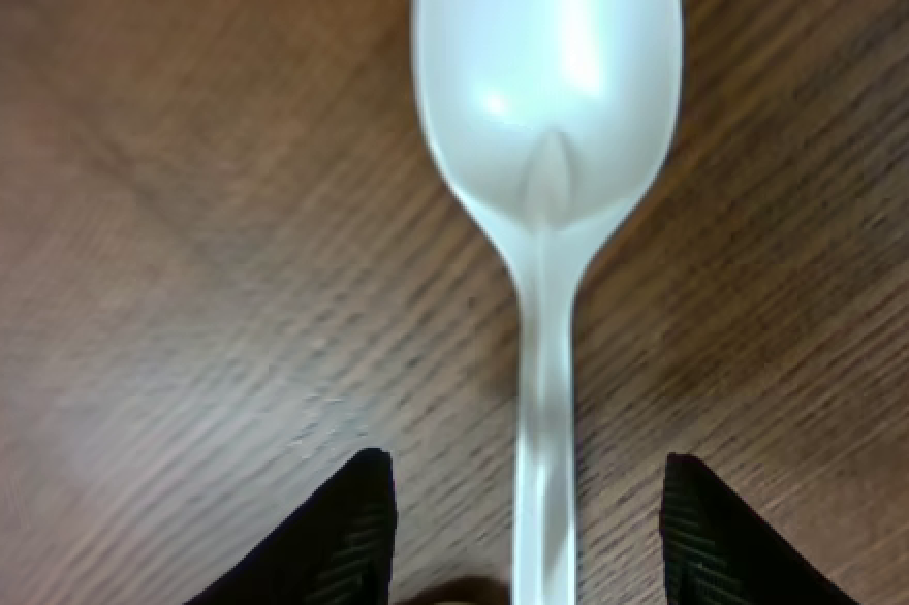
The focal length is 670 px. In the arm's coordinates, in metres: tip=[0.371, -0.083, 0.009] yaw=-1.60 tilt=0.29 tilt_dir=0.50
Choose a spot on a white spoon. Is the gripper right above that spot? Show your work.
White spoon: pixel (548, 32)
Going straight down, the gripper lands at: (542, 424)
Error right in the image ≈ 0.001 m
Error up in the image ≈ 0.063 m
Image right, in the arm's axes = (cos(yaw), sin(yaw)) = (cos(-1.60), sin(-1.60)) = (-0.029, -1.000)
Image up, in the arm's axes = (-sin(yaw), cos(yaw)) = (1.000, -0.029)
Move = error right × image right + error up × image up = 0.001 × (-0.029, -1.000) + 0.063 × (1.000, -0.029) = (0.063, -0.003) m
New position = tip + move = (0.371, -0.083) + (0.063, -0.003) = (0.434, -0.086) m
Distance to move = √(0.063² + (-0.003)²) = 0.063 m
Lined up (within 0.02 m)? 0.063 ≥ 0.02, so no
